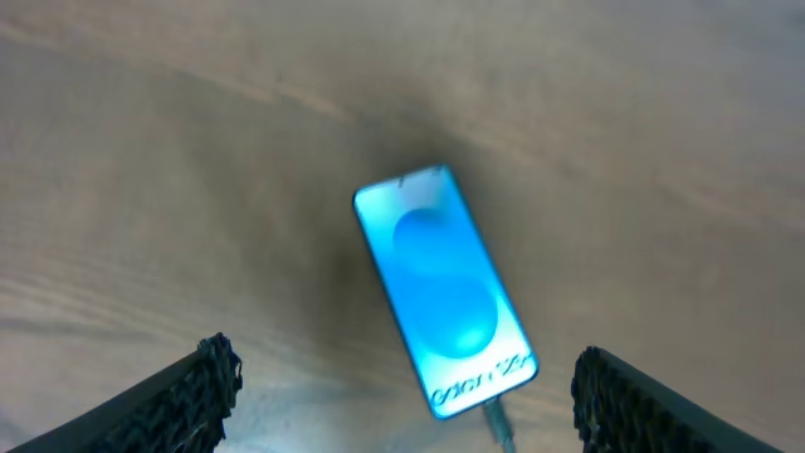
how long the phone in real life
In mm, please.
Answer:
154 mm.
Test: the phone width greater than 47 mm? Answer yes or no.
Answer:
Yes.
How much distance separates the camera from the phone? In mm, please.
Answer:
255 mm.
